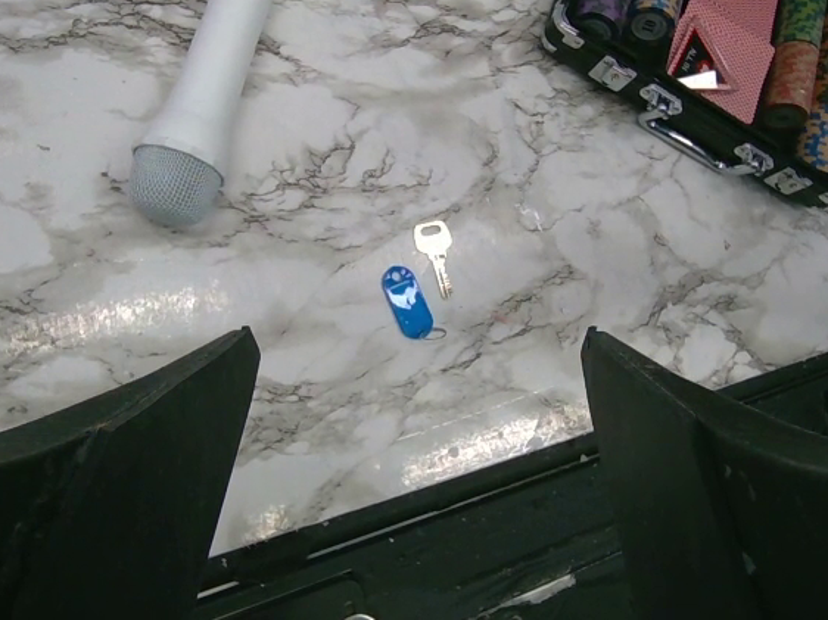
Input: Tell me how far the end effector's fingertips are from the tiny blue key.
[A] 0.351 meters
[B] 0.226 meters
[C] 0.146 meters
[D] 0.094 meters
Output: B
